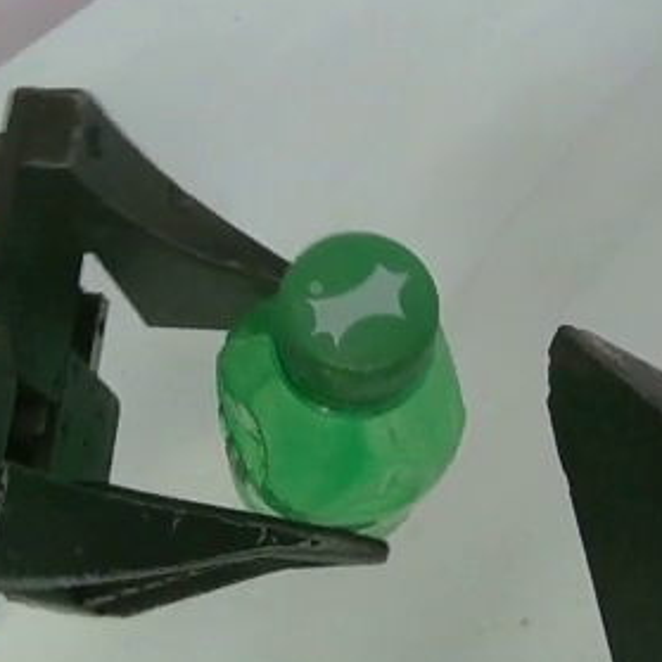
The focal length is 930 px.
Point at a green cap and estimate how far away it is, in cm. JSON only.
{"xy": [359, 307], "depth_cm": 16.7}
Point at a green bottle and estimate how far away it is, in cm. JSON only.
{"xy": [345, 416], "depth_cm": 19.0}
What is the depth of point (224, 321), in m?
0.277
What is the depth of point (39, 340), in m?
0.213
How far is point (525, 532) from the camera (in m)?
0.445
